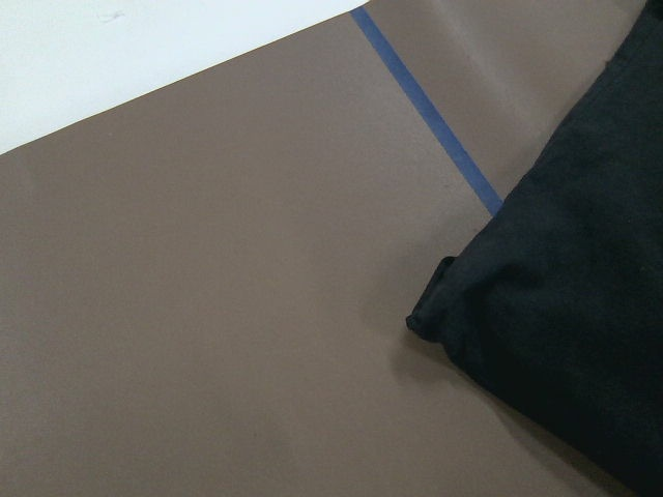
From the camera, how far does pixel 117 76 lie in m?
0.436

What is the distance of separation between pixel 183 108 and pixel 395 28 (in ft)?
0.486

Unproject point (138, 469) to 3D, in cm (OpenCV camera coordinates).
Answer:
(-9.4, 10.6, 23.4)

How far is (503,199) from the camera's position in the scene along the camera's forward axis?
0.279m

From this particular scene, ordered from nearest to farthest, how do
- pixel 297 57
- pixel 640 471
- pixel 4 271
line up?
pixel 640 471, pixel 4 271, pixel 297 57

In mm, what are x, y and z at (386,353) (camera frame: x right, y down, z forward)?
(29, 53, 251)

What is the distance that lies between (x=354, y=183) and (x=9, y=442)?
225 millimetres

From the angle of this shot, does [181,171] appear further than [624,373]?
Yes

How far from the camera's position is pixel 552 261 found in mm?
257

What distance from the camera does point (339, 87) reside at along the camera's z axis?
1.004 feet

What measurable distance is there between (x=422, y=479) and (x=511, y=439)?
0.159 feet

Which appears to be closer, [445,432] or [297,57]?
[445,432]

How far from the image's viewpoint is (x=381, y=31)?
32.0cm

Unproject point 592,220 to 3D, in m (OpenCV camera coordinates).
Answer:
(0.144, -0.017, 0.266)

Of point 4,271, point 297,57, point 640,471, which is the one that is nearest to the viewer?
point 640,471

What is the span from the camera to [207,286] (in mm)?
265

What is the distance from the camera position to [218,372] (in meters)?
0.249

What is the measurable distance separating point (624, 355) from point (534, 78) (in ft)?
0.577

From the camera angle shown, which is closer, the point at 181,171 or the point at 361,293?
the point at 361,293

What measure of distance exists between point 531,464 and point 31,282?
11.00 inches

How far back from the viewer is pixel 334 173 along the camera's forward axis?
0.286 metres

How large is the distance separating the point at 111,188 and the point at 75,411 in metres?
0.126

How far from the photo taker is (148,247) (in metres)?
0.273
